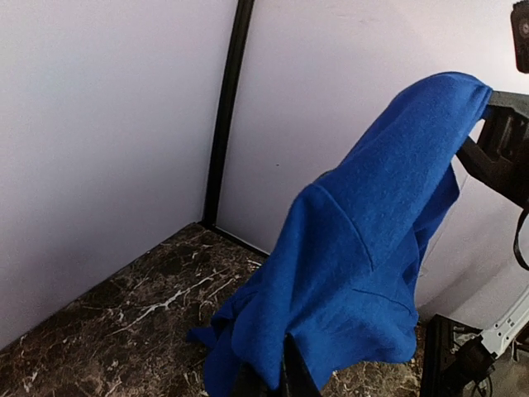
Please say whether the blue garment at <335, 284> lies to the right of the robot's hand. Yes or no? yes
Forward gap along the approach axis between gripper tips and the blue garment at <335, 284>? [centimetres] 0.7 cm
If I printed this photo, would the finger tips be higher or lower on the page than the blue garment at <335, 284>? lower
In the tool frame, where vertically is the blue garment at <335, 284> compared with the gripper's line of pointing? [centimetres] 2.5 cm up
